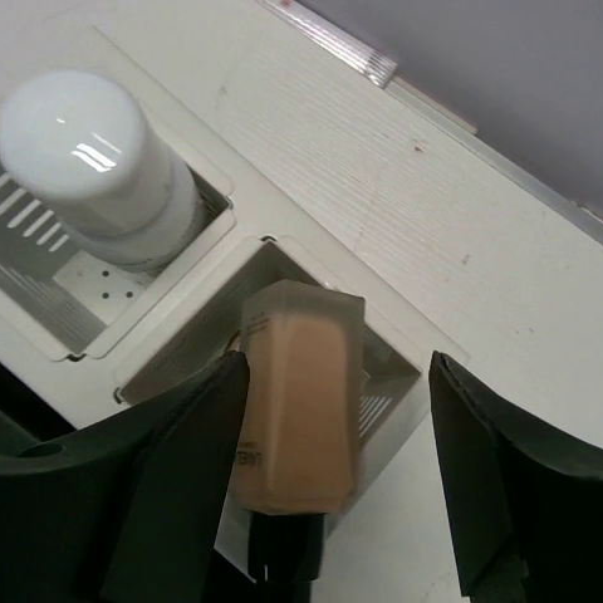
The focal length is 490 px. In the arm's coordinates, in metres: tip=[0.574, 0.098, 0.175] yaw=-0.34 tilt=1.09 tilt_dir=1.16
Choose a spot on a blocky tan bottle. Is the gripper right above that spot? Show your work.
Blocky tan bottle: pixel (299, 402)
Spot straight below the gripper: (336, 364)
Gap right in the picture ≈ -0.011 m
Gap up in the picture ≈ -0.012 m
Picture right, in the arm's axes = (cos(yaw), sin(yaw)) = (cos(-0.34), sin(-0.34)) = (0.943, -0.333)
Picture up, in the arm's axes = (-sin(yaw), cos(yaw)) = (0.333, 0.943)
Move = gap right · picture right + gap up · picture up = -0.011 · (0.943, -0.333) + (-0.012) · (0.333, 0.943) = (-0.014, -0.008) m
Goal = tip + move = (0.574, 0.098) + (-0.014, -0.008) = (0.560, 0.090) m
Distance to move = √((-0.014)² + (-0.008)²) = 0.016 m
Lined up (within 0.02 m)? 0.016 < 0.02, so yes
